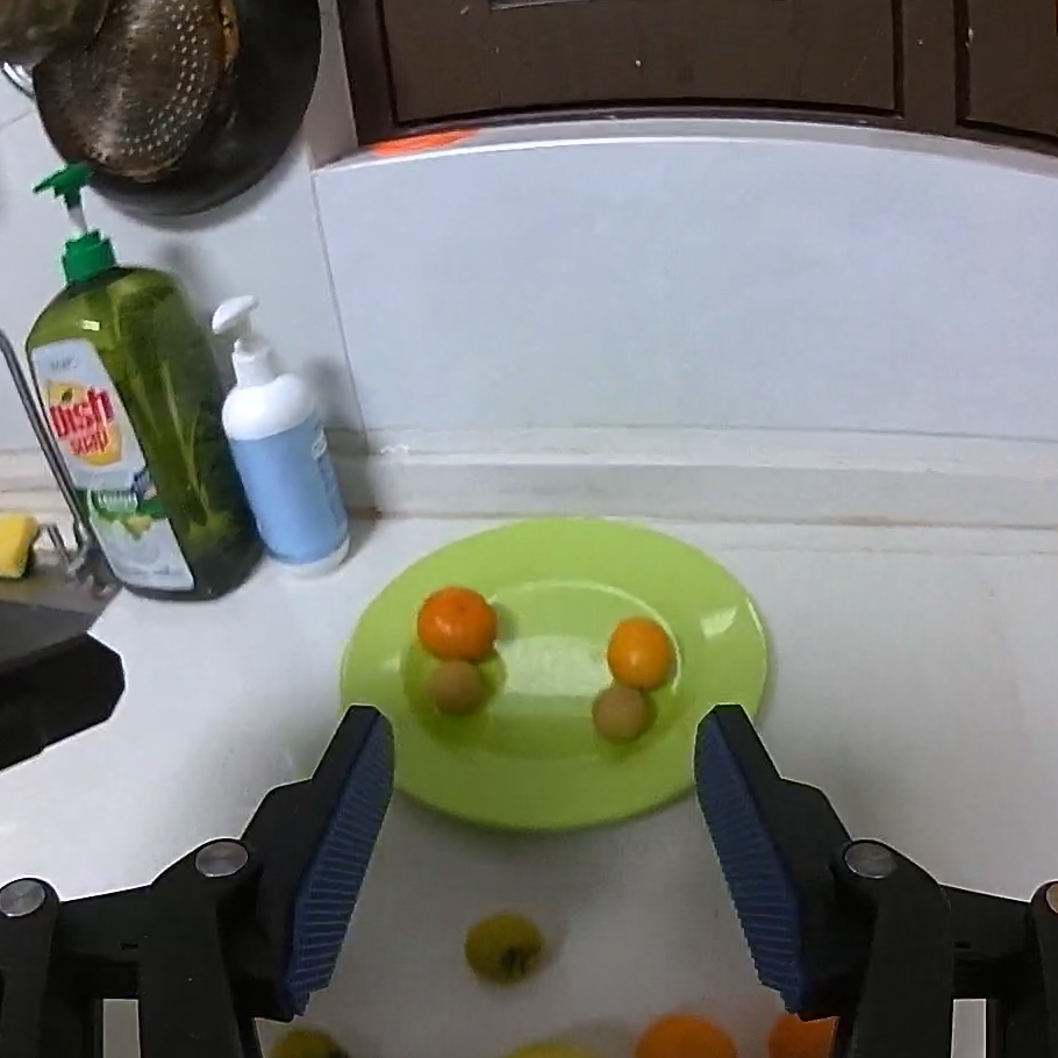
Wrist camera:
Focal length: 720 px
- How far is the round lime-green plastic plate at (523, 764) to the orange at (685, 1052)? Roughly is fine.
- About 6 in
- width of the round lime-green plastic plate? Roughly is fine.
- About 9 in
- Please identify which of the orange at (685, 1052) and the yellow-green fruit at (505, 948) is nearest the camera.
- The orange
